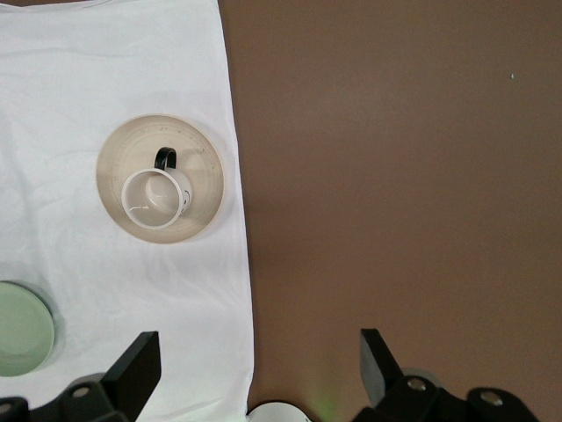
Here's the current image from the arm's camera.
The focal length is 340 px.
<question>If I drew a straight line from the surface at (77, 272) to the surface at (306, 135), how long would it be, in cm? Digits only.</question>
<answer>50.2</answer>
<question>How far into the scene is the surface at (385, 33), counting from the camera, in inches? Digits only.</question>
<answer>22.0</answer>
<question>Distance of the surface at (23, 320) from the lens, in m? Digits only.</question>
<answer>0.663</answer>
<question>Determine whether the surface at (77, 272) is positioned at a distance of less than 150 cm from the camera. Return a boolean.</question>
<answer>true</answer>
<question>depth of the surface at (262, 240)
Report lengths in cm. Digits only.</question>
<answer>63.0</answer>
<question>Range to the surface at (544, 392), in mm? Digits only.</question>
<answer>679</answer>
